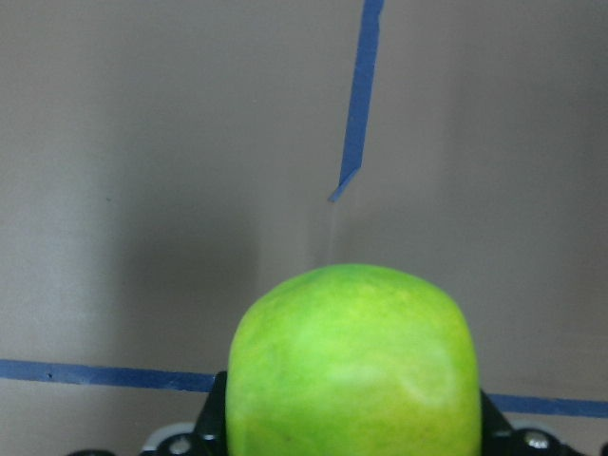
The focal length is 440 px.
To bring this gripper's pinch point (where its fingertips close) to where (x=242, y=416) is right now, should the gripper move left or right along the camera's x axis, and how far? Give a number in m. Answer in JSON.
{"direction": "left", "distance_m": 0.032}

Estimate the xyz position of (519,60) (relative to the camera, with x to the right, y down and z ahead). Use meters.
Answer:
(0.105, -0.084, 0.218)

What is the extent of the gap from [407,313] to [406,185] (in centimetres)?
9.0

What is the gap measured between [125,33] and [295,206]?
0.369 feet

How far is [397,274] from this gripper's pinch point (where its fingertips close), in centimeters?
4.8

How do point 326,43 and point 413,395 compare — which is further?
point 326,43

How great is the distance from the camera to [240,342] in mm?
156

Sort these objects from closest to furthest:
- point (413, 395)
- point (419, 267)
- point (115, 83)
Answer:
point (413, 395)
point (115, 83)
point (419, 267)

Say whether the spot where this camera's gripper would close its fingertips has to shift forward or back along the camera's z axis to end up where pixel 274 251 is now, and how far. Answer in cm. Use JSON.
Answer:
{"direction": "forward", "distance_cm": 6.1}

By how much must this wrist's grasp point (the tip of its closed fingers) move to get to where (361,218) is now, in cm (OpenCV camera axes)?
(1.5, -6.3, 6.2)

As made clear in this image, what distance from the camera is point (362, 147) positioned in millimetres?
218

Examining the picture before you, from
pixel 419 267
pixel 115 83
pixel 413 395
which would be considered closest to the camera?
pixel 413 395

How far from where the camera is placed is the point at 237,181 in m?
0.216

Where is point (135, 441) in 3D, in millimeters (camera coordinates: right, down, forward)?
(-89, 110, 228)

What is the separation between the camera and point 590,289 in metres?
0.235

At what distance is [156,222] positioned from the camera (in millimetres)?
215

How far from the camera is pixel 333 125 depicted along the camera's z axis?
0.707ft

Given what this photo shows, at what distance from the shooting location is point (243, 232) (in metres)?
0.219

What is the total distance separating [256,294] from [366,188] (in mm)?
77

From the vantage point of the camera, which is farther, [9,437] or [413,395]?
[9,437]

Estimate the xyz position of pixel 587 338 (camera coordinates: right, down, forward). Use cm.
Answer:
(15.3, 5.9, 23.8)

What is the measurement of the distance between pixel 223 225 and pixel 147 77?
7.8 centimetres

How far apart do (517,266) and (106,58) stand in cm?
22.8

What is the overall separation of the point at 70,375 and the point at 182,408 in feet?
0.191

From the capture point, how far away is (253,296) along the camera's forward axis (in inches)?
8.78

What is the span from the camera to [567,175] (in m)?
0.227
